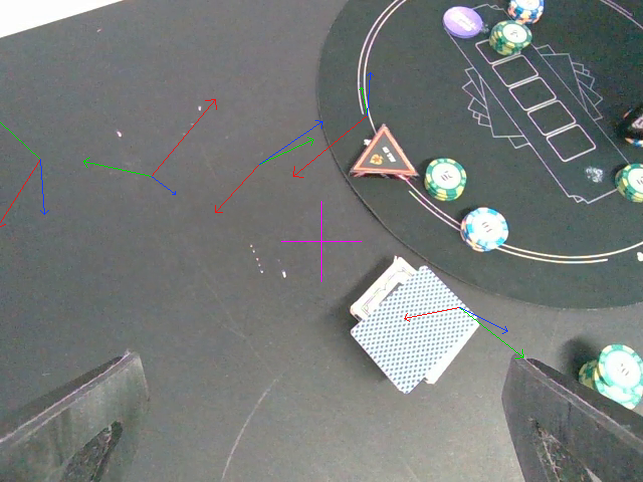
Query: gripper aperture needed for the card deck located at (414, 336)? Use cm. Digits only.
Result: 8.6
